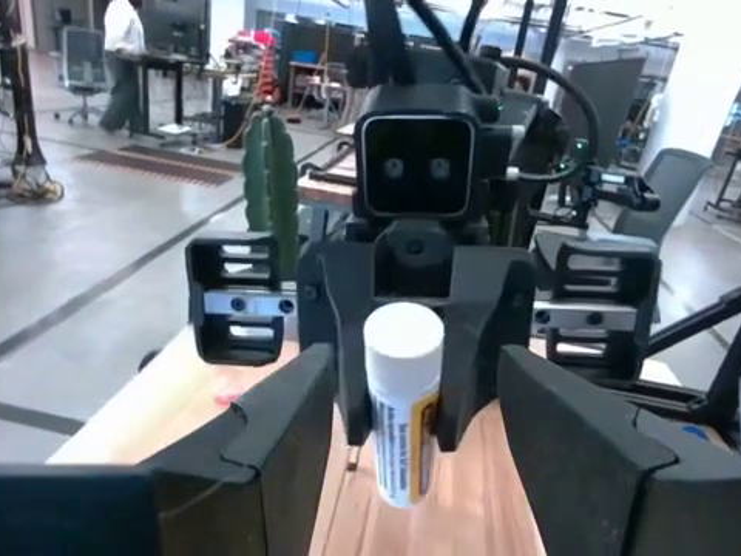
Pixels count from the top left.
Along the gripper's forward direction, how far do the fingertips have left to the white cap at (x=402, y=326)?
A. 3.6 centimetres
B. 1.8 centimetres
B
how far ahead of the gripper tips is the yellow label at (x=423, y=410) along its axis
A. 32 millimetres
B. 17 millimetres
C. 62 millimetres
B
